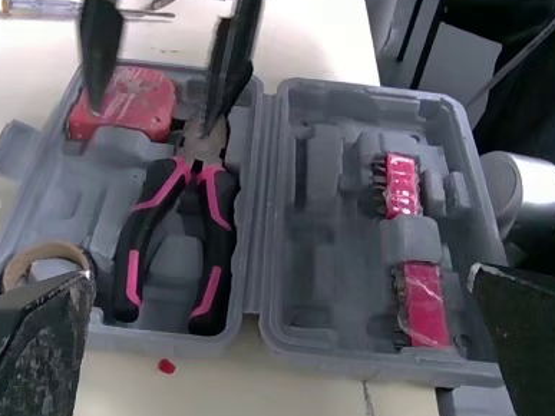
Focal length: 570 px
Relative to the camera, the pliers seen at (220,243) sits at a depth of 10.4 in.
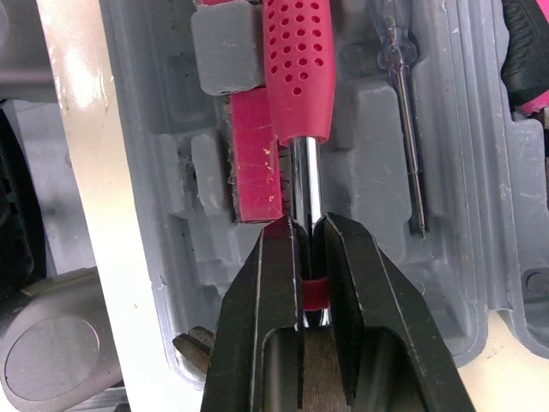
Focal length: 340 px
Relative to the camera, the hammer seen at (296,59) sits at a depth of 3.8 in.
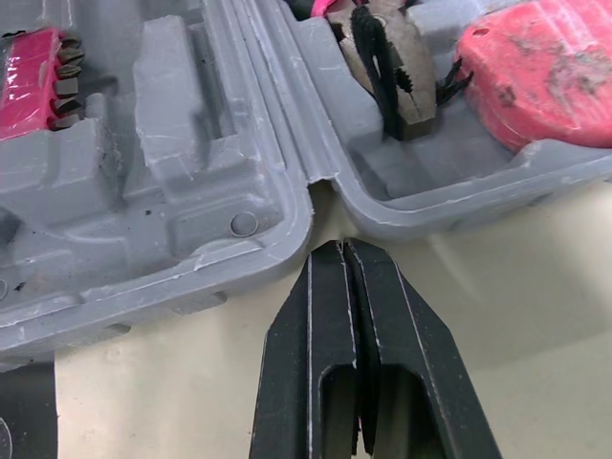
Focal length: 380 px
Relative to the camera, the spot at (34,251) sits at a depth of 4.1 in.
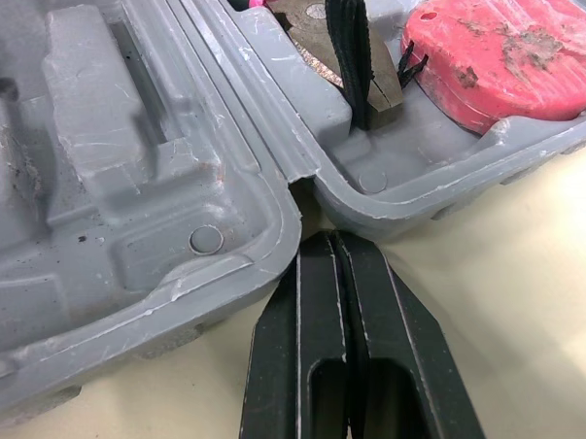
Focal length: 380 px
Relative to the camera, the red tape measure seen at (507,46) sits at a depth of 4.2 in.
